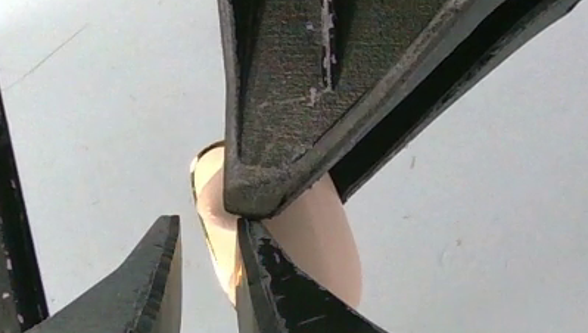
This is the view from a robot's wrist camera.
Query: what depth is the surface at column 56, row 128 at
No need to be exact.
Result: Somewhere near 40 centimetres.
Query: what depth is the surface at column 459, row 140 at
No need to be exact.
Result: Somewhere near 36 centimetres.
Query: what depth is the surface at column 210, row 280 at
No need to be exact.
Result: Somewhere near 38 centimetres.
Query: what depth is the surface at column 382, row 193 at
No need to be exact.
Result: Somewhere near 36 centimetres.
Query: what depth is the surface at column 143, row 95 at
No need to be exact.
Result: Somewhere near 39 centimetres.
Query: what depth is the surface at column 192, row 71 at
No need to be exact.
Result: Somewhere near 38 centimetres.
